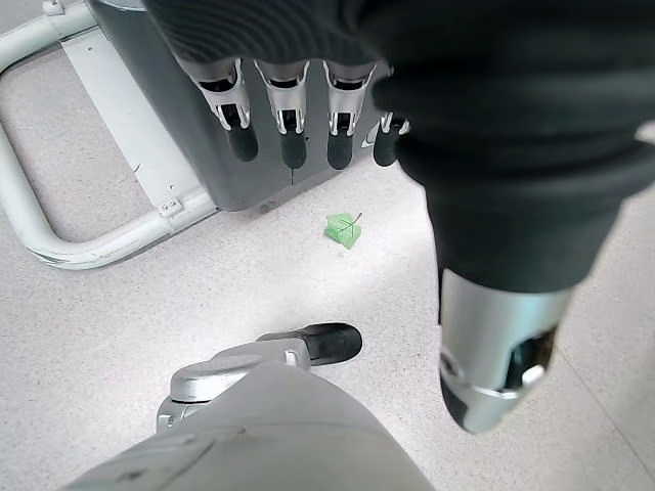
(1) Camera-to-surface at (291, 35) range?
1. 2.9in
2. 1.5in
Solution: 1
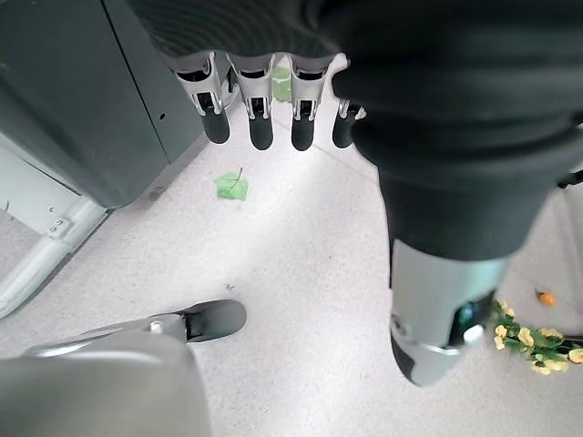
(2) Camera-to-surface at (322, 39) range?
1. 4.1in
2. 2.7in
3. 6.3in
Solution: 2
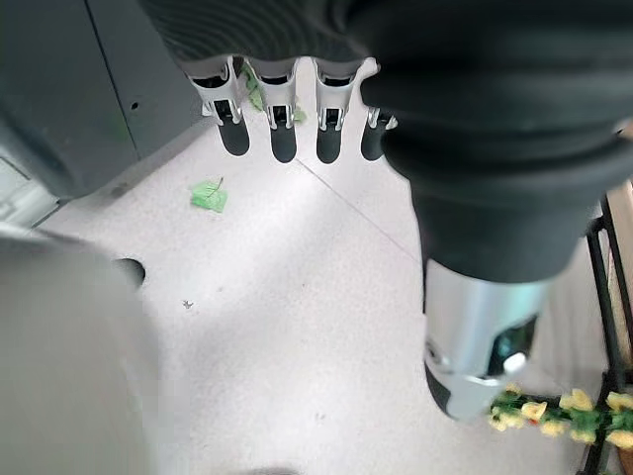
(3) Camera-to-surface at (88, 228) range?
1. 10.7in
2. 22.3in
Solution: 2
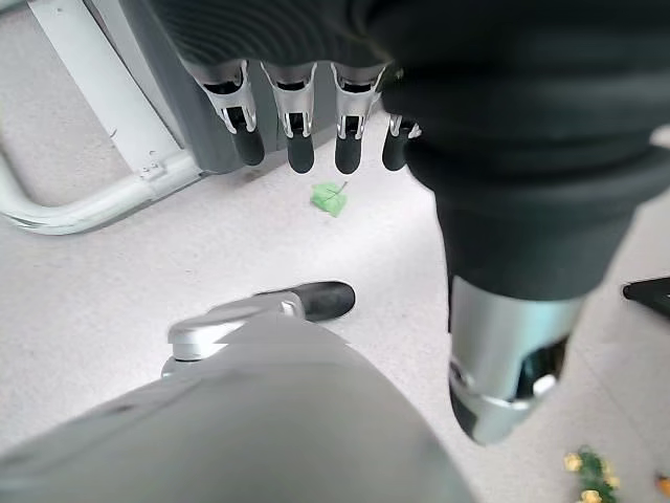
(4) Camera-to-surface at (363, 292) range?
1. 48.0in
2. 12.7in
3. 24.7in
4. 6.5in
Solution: 3
